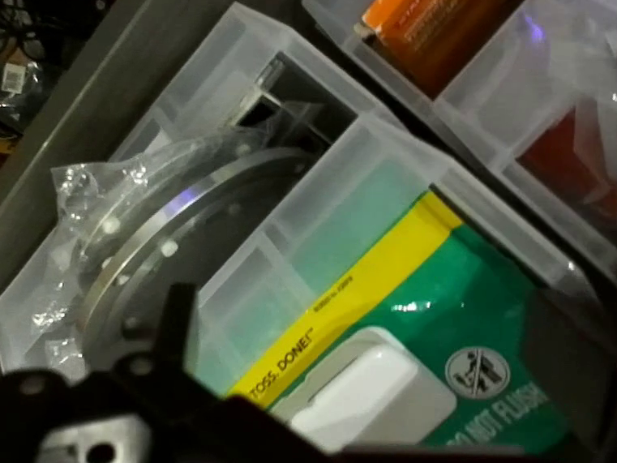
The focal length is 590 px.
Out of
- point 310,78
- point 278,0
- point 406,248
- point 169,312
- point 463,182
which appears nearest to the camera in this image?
point 169,312

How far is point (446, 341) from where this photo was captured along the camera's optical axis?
0.295 meters

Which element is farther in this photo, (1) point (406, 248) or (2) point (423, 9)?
(2) point (423, 9)

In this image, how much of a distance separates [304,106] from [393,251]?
4.95 inches

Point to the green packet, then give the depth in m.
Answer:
[456,308], 0.291 m

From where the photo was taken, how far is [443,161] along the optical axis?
25.9 centimetres

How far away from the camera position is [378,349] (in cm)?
28.1

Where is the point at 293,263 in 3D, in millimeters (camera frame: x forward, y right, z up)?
(281, -7, -15)

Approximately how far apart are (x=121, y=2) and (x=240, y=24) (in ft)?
0.227

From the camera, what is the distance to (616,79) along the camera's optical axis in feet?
0.894

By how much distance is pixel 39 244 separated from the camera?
0.384 metres

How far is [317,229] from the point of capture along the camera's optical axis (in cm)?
27.9

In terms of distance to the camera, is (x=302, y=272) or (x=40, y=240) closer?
(x=302, y=272)

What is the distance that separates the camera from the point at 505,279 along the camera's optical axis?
28.5cm

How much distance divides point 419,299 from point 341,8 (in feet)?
0.578

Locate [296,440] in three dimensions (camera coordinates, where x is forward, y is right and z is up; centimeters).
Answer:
(8.8, -0.2, -3.1)

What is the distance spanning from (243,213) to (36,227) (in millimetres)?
143

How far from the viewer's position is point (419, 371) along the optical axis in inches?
11.22
